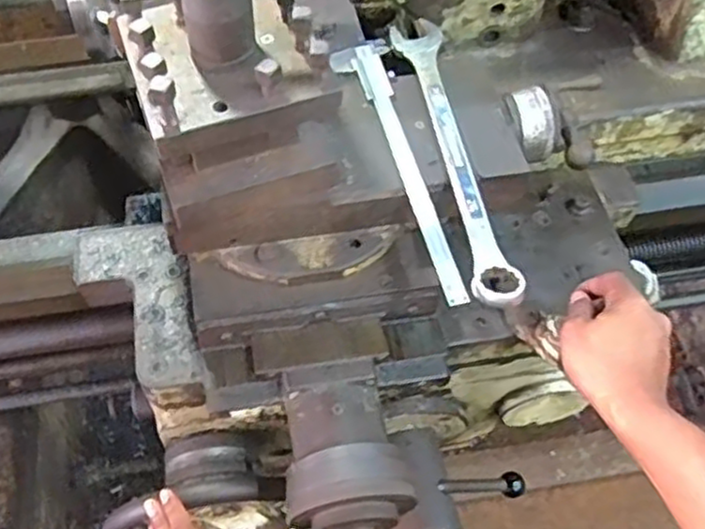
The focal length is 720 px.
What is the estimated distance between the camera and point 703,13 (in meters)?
0.778

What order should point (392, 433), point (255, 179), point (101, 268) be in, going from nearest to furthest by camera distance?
point (255, 179)
point (101, 268)
point (392, 433)

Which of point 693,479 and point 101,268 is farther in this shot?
point 101,268

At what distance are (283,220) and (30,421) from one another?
77.8 centimetres

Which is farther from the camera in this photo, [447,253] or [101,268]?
[101,268]

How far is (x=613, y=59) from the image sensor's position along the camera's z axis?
2.679ft

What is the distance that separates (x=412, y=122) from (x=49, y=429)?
0.927 meters

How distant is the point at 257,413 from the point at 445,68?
0.361 meters

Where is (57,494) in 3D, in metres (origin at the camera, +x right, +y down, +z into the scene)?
(-0.519, 0.405, 1.236)

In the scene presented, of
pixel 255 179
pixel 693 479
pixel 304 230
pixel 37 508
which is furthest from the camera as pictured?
pixel 37 508

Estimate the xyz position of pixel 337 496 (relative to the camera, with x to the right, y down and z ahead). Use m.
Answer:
(-0.012, 0.178, 0.562)

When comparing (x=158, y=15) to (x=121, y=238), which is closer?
(x=158, y=15)

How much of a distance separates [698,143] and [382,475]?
0.555 m

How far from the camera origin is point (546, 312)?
67.1 cm

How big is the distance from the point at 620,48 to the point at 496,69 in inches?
5.57

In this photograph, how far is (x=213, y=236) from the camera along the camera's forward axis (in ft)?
1.968

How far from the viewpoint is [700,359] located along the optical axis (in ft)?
5.241

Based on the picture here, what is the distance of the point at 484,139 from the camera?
2.135ft

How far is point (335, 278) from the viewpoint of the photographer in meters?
0.643

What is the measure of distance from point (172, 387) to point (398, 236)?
246 mm

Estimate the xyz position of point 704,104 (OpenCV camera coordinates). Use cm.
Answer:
(37.2, -17.1, 79.7)

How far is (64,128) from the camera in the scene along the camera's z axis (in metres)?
0.961

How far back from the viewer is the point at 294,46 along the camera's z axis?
0.535 m
